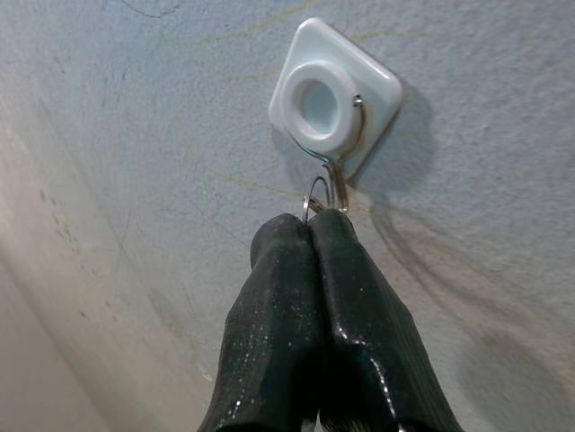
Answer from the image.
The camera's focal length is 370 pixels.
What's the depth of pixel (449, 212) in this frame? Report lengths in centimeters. 11.2 cm
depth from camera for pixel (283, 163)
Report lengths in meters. 0.150 m
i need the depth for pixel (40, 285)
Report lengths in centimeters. 77.6 cm
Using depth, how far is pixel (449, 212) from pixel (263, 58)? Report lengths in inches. 3.3 in
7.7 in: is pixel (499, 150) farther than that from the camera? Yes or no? no
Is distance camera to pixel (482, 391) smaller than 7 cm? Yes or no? no
